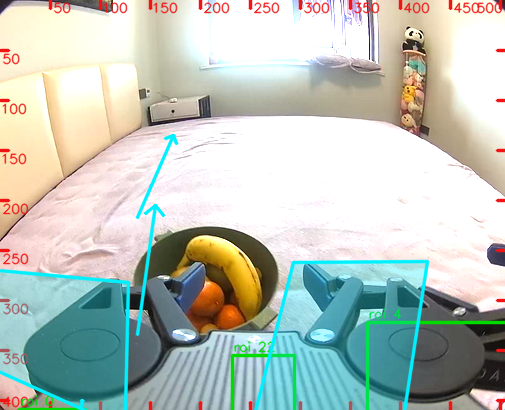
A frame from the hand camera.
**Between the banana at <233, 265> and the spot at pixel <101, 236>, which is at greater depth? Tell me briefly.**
My answer is the spot at pixel <101, 236>.

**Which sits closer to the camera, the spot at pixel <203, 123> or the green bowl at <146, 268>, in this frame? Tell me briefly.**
Pretty sure it's the green bowl at <146, 268>.

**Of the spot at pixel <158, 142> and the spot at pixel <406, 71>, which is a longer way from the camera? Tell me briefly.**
The spot at pixel <406, 71> is the more distant one.

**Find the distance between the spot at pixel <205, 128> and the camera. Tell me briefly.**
Approximately 130.1 cm.

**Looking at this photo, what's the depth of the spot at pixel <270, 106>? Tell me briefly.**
That's 215.1 cm.

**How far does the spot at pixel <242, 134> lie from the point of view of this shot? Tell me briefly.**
Its depth is about 113.2 cm.

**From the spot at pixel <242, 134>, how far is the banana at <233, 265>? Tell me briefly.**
Estimated: 94.9 cm.

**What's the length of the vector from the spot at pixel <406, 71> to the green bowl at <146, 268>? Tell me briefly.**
My estimate is 270.7 cm.

